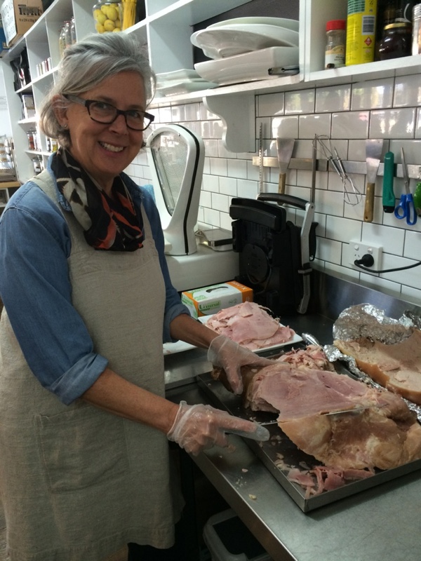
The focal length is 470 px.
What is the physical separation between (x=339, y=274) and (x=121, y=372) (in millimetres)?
844

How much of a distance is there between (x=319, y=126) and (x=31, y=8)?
302cm

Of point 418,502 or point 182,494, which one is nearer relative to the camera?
point 418,502

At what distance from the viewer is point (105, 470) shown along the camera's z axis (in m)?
1.02

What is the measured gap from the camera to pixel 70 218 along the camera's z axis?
92cm

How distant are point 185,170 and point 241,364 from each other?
0.80m

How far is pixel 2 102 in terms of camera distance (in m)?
4.91

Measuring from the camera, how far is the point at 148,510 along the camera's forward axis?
1074 mm

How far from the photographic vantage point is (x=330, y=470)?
2.68ft

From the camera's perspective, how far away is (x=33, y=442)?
976mm

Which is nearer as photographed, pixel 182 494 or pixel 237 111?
pixel 182 494

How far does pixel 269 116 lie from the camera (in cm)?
171

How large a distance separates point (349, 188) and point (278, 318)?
460mm

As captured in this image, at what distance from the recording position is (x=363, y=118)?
1347 millimetres

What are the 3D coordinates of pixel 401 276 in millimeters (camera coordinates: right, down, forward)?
(555, -11, 1356)

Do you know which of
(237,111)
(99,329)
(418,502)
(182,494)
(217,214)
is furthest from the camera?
(217,214)

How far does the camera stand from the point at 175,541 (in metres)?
1.24

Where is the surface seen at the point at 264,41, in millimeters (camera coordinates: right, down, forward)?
(146, -643, 1253)

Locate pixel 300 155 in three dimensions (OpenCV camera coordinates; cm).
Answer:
(31, -43, 158)

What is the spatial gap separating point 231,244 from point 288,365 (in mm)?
785

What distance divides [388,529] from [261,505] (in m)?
0.20

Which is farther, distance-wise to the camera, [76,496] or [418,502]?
[76,496]

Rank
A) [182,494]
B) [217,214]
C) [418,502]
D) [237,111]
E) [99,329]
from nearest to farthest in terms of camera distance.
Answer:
1. [418,502]
2. [99,329]
3. [182,494]
4. [237,111]
5. [217,214]
